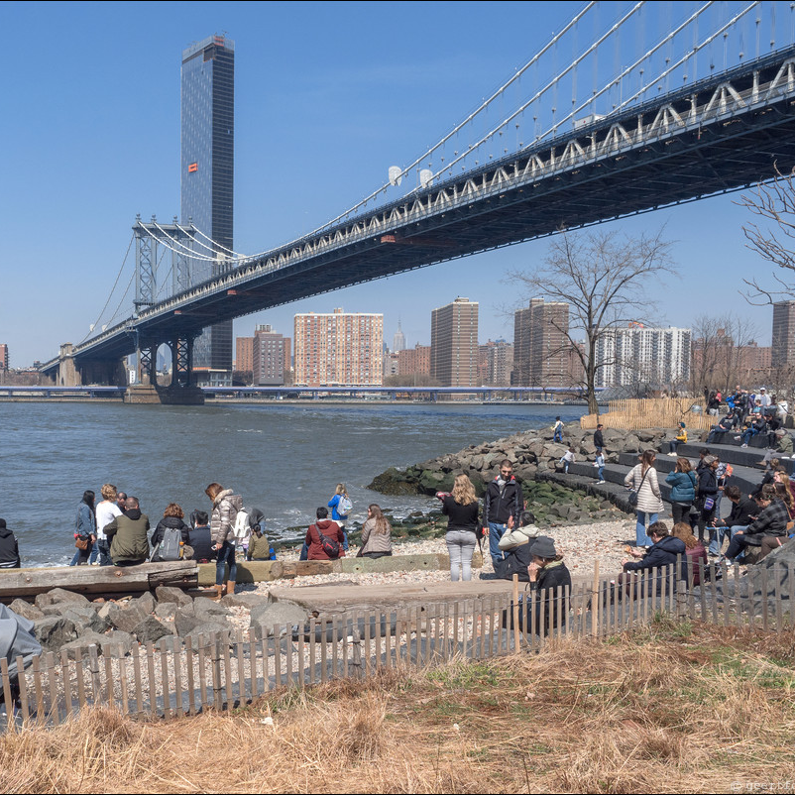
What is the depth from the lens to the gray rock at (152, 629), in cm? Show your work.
Edges: (138, 642), (163, 623)
Actual size parallel to the image plane ≈ 29.5 cm
Size in pixels = √((163 - 138)² + (642 - 623)²) = 31 px
Focal length ≈ 820 px
Distance from the camera = focal length × actual size / size in pixels = 820 × 29.5 / 31 = 780.3 cm
